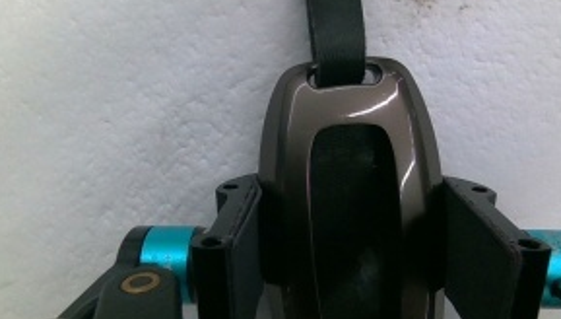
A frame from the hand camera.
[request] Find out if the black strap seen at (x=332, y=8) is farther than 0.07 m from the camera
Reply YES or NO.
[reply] YES
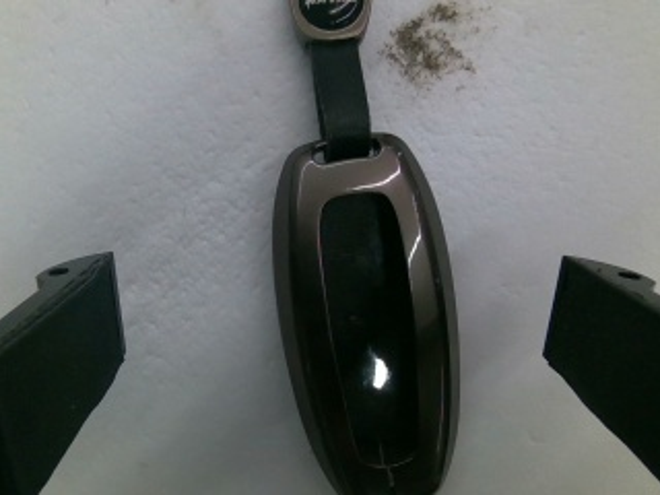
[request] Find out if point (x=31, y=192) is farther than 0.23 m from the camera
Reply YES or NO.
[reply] NO
